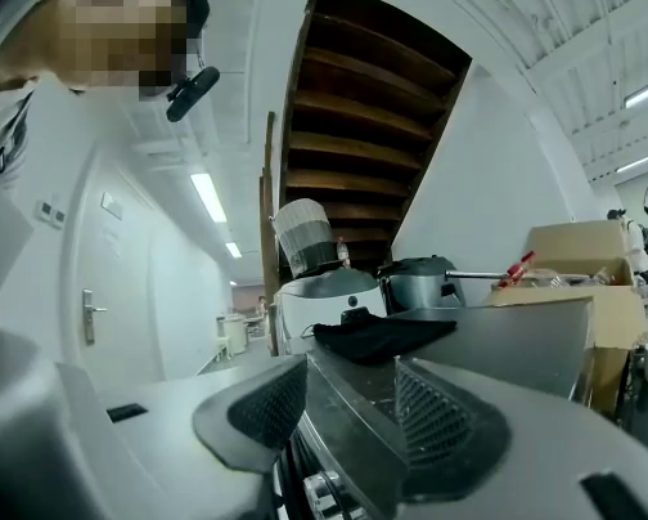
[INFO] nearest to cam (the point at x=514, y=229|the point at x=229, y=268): the point at x=514, y=229
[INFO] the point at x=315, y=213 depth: 115 cm
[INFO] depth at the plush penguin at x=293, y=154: not in the image
